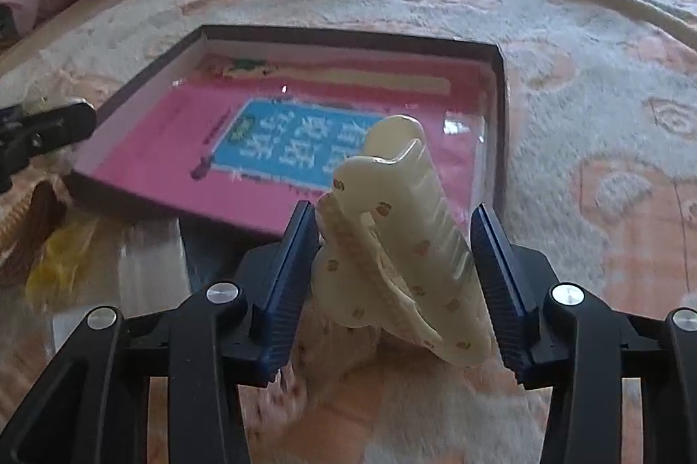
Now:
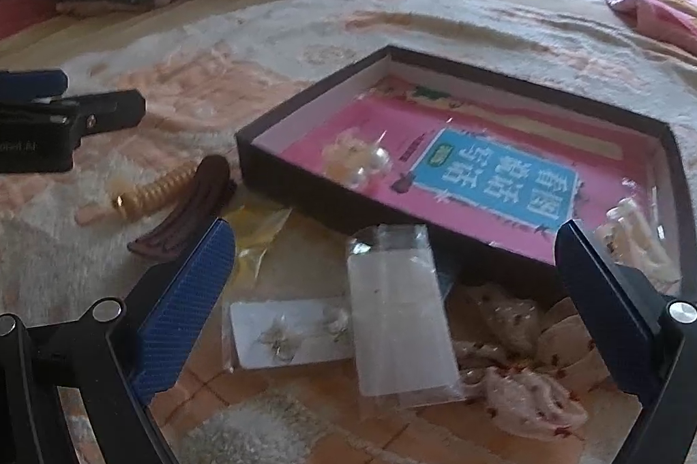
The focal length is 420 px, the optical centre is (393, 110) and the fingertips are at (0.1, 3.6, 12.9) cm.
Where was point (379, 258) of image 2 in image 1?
[135, 259]
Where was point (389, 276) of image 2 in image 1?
[143, 276]
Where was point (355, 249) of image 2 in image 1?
[122, 252]
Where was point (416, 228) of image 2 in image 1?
[170, 222]
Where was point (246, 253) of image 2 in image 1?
[63, 268]
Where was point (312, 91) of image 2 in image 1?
[122, 94]
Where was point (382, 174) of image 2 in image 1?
[184, 163]
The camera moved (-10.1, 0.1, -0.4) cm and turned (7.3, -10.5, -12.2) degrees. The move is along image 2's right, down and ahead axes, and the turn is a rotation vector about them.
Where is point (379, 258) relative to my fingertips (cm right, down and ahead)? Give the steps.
Match in image 1: (135, 259)
Lens distortion: too large to triangulate
Depth by eye ≈ 18.3 cm
Right of the camera ≈ -0.7 cm
Down from the camera ≈ 6.7 cm
Offset = (right, down, depth) − fingertips = (-0.7, 6.7, 18.3) − (0.1, 3.6, 12.9) = (-0.8, 3.1, 5.4) cm
Between the fingers? no
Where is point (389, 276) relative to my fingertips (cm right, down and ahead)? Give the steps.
Match in image 1: (143, 276)
Lens distortion: too large to triangulate
Depth by eye ≈ 17.5 cm
Right of the camera ≈ -0.2 cm
Down from the camera ≈ 7.3 cm
Offset = (right, down, depth) − fingertips = (-0.2, 7.3, 17.5) − (0.1, 3.6, 12.9) = (-0.3, 3.7, 4.6) cm
Between the fingers? no
